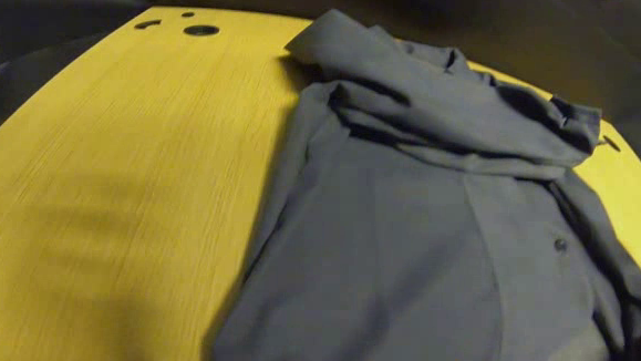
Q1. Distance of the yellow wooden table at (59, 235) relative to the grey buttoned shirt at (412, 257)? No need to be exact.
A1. Approximately 25 centimetres

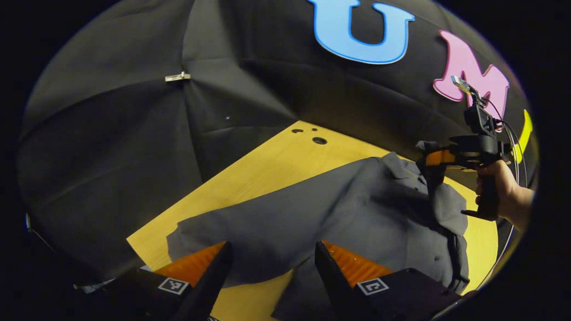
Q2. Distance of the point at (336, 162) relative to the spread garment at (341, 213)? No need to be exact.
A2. Approximately 22 centimetres

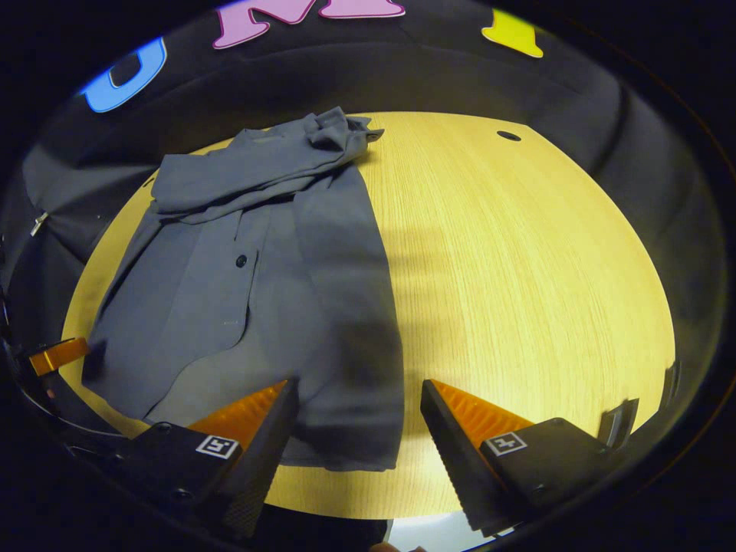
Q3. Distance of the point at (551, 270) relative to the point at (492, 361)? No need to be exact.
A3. Approximately 13 centimetres

